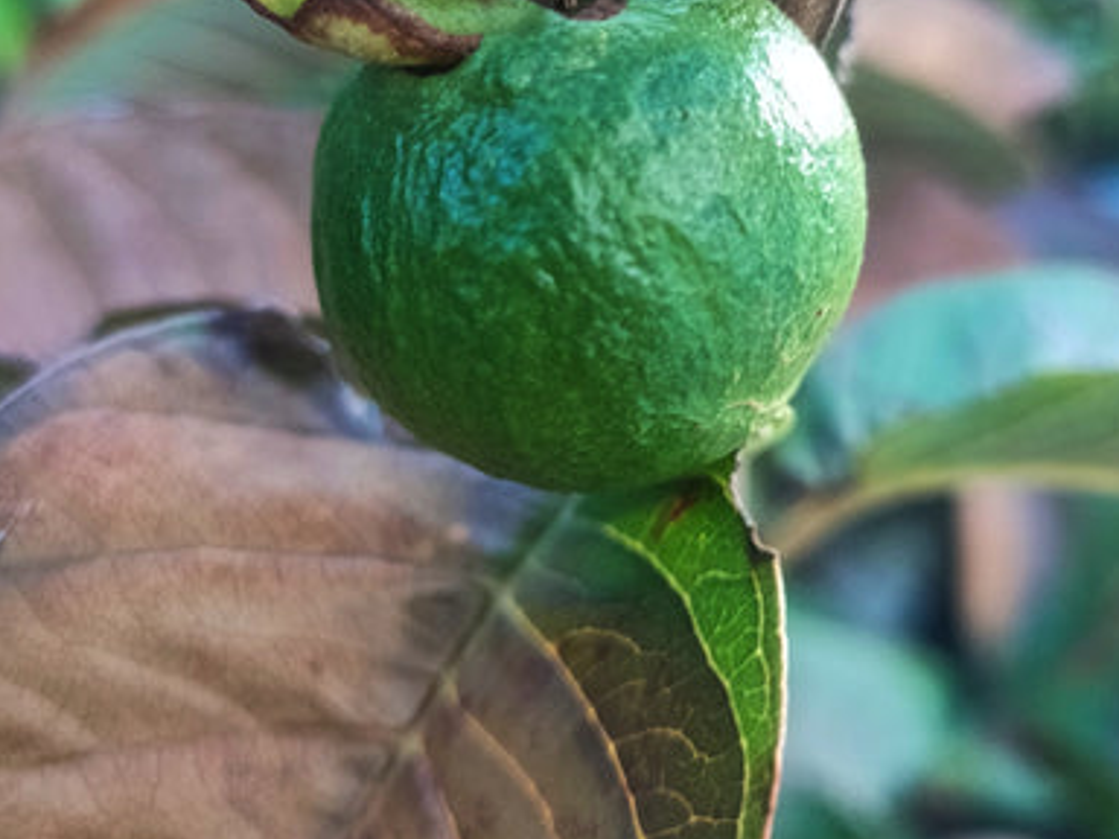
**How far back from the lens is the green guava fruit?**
roughly 153 mm

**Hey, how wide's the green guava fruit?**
roughly 35 mm

